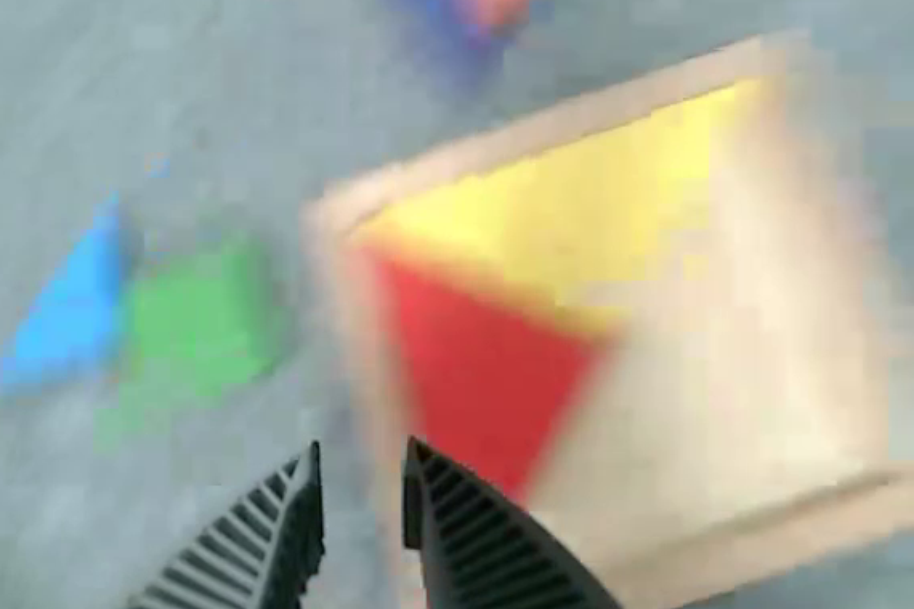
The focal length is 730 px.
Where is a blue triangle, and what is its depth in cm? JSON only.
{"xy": [66, 319], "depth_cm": 17.2}
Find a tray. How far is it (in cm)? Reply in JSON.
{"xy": [756, 342], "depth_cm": 15.8}
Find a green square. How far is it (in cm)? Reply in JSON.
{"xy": [196, 322], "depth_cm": 17.0}
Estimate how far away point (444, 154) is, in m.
0.17
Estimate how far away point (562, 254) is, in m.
0.16
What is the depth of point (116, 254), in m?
0.17
